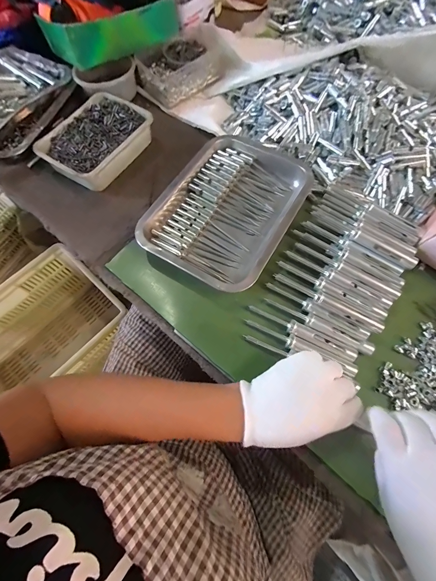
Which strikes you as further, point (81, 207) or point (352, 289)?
point (81, 207)

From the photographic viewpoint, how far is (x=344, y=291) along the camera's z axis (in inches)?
13.48

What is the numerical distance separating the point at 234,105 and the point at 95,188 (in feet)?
1.041

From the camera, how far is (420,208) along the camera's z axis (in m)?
0.405

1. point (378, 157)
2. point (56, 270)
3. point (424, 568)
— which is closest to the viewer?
point (424, 568)

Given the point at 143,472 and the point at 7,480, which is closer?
the point at 7,480

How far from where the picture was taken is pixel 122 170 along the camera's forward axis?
455 millimetres

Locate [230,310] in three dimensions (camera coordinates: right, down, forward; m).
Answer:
(0.018, 0.028, 0.373)

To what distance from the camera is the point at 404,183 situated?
0.420 meters

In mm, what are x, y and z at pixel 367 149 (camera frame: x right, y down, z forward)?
(246, -233, 426)

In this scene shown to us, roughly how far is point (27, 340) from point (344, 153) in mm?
1044

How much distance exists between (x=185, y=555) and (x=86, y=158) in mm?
506

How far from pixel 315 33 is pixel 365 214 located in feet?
1.549

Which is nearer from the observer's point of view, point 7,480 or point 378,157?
point 7,480

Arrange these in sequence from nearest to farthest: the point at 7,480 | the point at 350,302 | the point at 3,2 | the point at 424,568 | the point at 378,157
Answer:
1. the point at 7,480
2. the point at 424,568
3. the point at 350,302
4. the point at 378,157
5. the point at 3,2

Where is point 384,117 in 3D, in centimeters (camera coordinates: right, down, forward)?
(27.7, -28.7, 43.0)

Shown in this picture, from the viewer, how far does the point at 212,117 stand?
0.489 m

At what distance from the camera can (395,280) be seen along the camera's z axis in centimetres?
34.7

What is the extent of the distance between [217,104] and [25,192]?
382mm

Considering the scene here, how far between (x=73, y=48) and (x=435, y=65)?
0.629 m

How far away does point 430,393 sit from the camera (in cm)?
31.8

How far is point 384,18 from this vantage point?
1.701ft

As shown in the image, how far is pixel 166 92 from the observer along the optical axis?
19.36 inches
